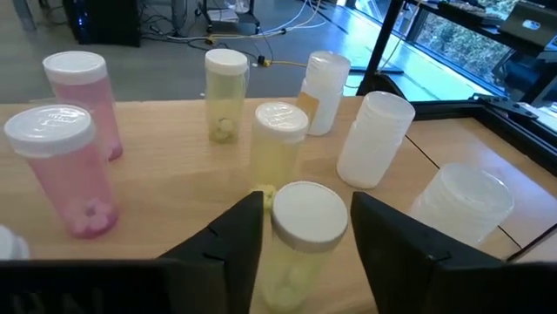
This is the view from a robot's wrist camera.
the yellow bottle near (x=299, y=235) distance from fingertips = 2.2 centimeters
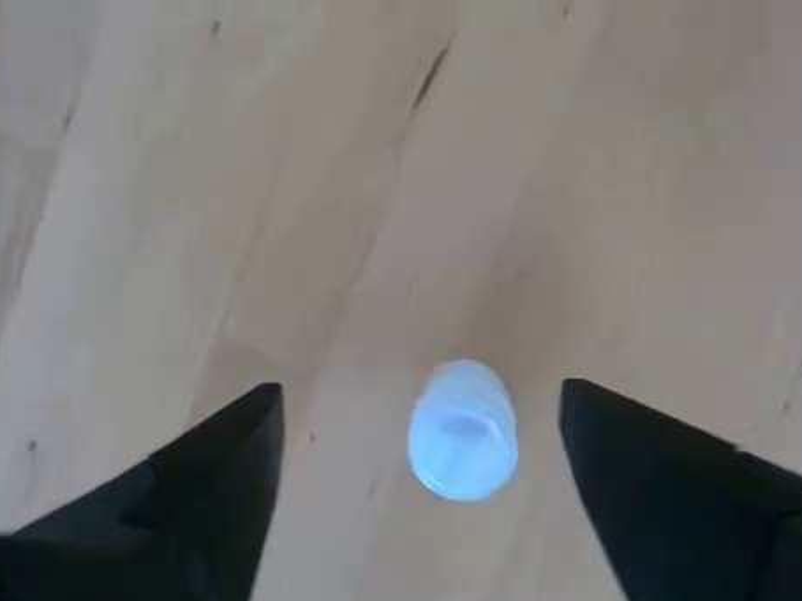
the white bottle distance from fingertips = 5.5 centimeters
